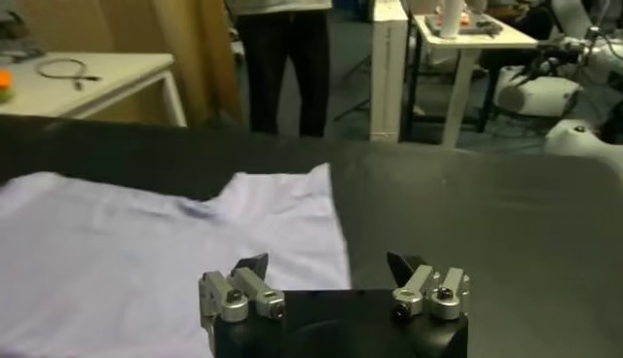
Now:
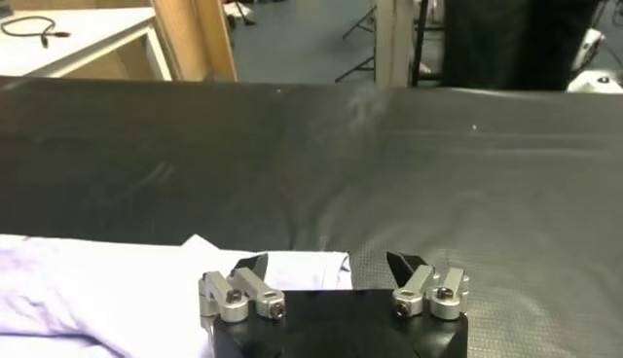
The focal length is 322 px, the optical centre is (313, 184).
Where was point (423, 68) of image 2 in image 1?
[418, 110]
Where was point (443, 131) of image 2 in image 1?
[418, 183]
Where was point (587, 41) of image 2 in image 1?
[567, 91]
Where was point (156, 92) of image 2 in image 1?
[174, 138]
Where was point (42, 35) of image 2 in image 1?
[74, 78]
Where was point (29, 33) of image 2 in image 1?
[62, 75]
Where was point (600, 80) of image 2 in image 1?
[576, 129]
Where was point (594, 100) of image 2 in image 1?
[544, 160]
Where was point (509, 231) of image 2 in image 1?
[464, 268]
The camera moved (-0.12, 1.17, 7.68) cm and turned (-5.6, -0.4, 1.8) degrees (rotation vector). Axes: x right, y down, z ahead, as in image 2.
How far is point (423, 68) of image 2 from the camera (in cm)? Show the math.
In image 1: (418, 110)
Lens distortion: small
Corrected for the turn = (418, 110) rotated by (5.6, 0.4, -1.8) degrees = (421, 72)
Shift in y = 72 - 68 = 4 px, too small to triangulate
Depth by eye ≈ 231.3 cm
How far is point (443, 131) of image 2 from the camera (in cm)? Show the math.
In image 1: (418, 183)
Lens distortion: small
Corrected for the turn = (418, 183) rotated by (5.6, 0.4, -1.8) degrees = (421, 148)
Shift in x = 421 - 443 = -22 px
Pixels from centre = 421 - 313 = 108 px
Depth = (focal length · move right - pixels from centre · move ahead) / shift = (322 · (-0.12) - 108 · 7.68) / (-22) = (-38.64 - 829.44) / (-22) = -868.08 / (-22) = 39.5 cm
